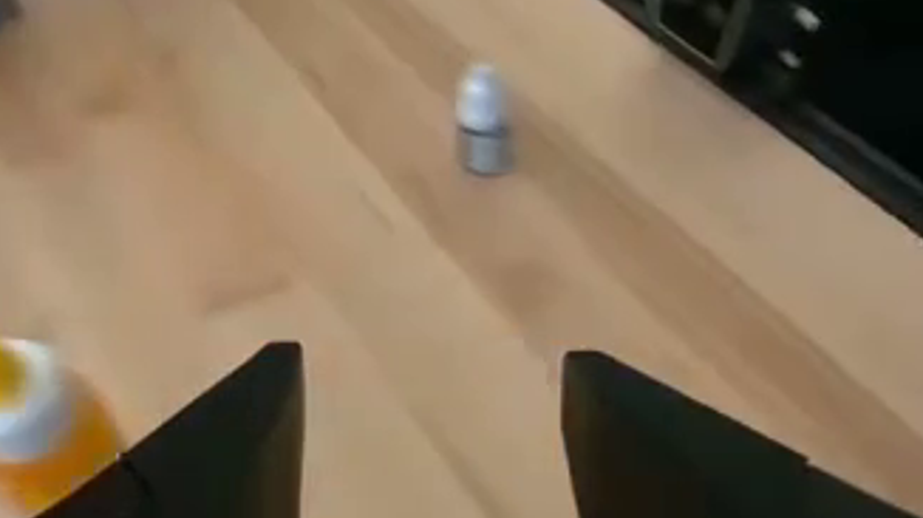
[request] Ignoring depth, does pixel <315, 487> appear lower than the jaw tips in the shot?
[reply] yes
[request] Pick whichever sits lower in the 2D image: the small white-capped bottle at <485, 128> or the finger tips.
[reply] the finger tips
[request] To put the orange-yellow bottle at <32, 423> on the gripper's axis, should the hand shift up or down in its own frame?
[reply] down
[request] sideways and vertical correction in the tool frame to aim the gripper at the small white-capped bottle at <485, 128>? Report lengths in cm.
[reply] 4 cm right, 3 cm down
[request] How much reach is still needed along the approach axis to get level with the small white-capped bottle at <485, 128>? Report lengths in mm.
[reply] about 242 mm
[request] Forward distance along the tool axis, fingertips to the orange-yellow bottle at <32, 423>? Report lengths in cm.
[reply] about 9 cm
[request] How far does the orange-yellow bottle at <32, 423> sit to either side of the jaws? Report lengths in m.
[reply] 0.08 m left
